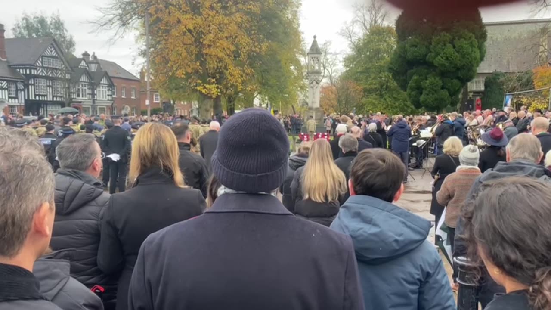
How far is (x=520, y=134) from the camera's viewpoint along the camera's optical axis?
15.8 ft

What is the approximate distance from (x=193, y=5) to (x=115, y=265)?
25.3 m

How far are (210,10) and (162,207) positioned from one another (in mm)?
24261

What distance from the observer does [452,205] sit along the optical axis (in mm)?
5098

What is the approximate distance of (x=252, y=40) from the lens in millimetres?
27922

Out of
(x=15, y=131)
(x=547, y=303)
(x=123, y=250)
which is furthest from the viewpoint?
(x=123, y=250)

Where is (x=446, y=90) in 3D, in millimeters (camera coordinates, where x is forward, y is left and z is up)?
(23250, -8576, 3225)

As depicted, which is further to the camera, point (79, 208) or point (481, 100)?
point (481, 100)

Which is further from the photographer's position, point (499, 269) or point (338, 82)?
point (338, 82)

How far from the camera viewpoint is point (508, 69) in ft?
13.4

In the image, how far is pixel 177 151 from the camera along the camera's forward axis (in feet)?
11.4

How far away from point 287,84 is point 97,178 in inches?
1122

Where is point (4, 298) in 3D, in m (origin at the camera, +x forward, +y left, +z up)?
(1.22, 0.71, -0.38)

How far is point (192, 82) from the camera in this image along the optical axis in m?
26.7

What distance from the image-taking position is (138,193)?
298 cm

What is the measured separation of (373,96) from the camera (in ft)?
145

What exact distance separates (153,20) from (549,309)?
27.3 metres

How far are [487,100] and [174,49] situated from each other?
2317cm

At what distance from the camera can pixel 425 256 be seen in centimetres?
232

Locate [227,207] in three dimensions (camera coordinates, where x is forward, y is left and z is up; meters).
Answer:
(1.56, 0.16, -0.18)

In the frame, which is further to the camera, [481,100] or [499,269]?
[481,100]

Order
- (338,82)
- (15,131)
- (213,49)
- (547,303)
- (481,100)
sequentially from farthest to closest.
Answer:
(338,82)
(481,100)
(213,49)
(15,131)
(547,303)

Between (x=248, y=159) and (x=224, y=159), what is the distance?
0.29ft
